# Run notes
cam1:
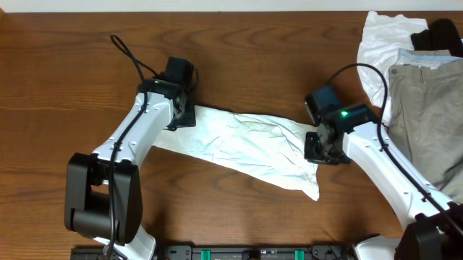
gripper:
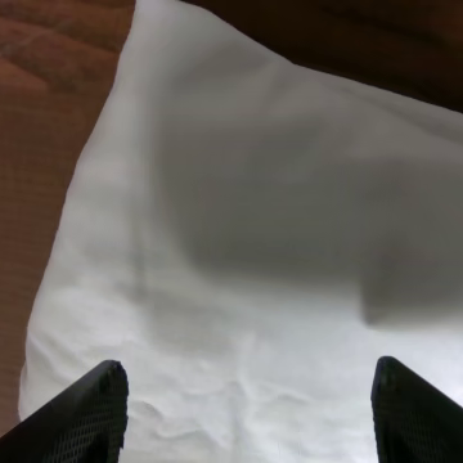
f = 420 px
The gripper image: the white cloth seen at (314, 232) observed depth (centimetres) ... 13
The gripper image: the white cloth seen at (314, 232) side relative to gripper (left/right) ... right
